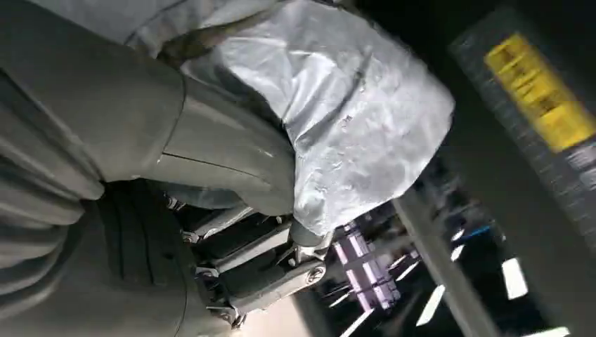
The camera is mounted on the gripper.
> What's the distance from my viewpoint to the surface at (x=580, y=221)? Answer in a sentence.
It's 24.0 cm away.
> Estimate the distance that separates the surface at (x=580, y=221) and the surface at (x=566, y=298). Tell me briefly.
About 6.1 cm apart.
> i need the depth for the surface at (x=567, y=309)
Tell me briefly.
About 23.3 cm.
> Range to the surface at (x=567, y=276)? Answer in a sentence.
Its depth is about 23.7 cm.
